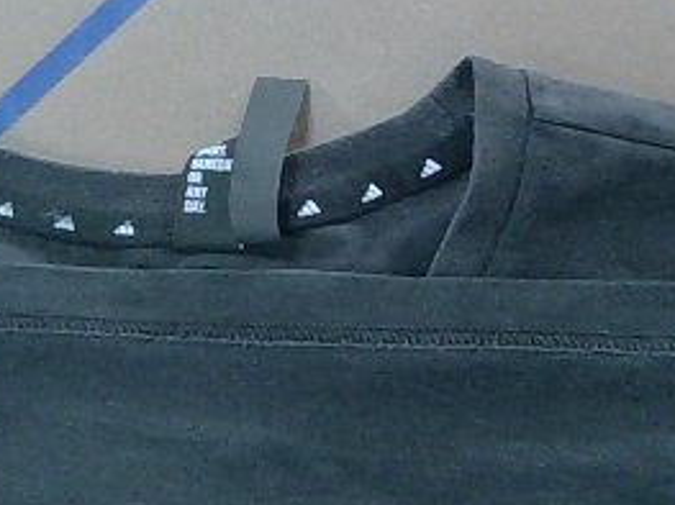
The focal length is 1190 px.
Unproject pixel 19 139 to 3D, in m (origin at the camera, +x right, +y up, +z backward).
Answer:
(-0.100, 0.036, -0.375)

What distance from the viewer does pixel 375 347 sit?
1.125 ft

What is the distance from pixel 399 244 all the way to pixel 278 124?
52mm

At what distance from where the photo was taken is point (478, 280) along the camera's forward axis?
33.9cm

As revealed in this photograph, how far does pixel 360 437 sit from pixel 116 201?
101 millimetres

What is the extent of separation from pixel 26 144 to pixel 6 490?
0.345 feet

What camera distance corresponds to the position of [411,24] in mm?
358

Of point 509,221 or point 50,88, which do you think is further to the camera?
point 50,88

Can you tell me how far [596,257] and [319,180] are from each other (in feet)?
0.272

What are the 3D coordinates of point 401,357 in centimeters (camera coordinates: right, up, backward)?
(1.8, -3.0, -34.2)

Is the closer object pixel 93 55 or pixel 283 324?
pixel 283 324

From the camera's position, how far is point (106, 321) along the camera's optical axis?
35.6cm

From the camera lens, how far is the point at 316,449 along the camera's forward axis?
345mm

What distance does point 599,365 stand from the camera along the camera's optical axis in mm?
332

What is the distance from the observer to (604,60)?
347mm

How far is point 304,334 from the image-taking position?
1.137 feet

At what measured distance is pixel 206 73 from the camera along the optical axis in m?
0.368

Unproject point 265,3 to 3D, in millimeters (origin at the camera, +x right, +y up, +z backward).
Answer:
(-22, 78, -367)

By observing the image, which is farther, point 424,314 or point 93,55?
point 93,55
